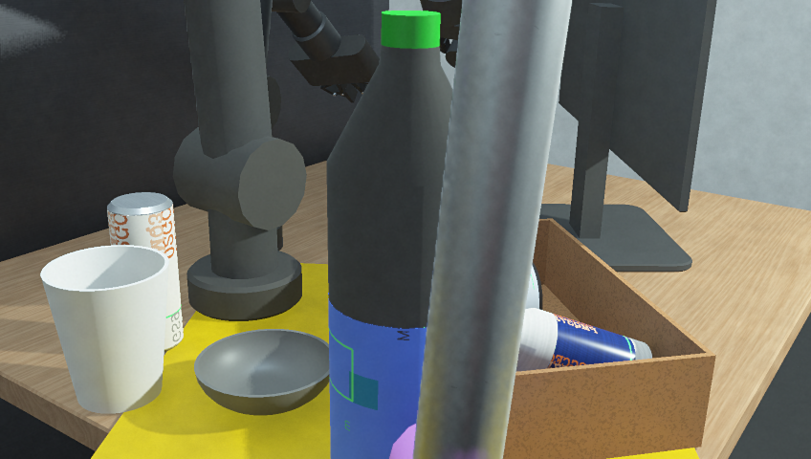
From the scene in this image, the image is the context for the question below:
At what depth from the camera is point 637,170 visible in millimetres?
863

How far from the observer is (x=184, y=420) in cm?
62.5

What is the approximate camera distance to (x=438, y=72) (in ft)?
1.382

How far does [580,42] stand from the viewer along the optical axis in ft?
3.608

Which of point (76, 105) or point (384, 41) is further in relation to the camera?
point (76, 105)

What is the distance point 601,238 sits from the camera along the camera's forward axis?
996 millimetres

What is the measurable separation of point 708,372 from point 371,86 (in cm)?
32.9

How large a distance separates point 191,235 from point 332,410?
57.9cm

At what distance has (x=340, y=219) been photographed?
1.407ft

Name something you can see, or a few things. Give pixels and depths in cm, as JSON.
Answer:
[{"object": "bottle", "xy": [385, 238], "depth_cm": 41.6}, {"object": "monitor", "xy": [633, 120], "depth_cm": 87.6}]

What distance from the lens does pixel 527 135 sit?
31.8 cm

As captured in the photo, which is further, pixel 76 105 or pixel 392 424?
pixel 76 105

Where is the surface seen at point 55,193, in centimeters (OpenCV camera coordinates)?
(-42.4, -4.3, 100.3)

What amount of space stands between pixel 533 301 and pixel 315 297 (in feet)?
0.771

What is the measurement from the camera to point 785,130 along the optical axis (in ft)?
10.861

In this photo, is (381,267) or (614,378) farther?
(614,378)

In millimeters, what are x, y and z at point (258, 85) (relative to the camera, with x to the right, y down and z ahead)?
(-132, -129, 741)

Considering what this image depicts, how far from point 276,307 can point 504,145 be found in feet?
1.676
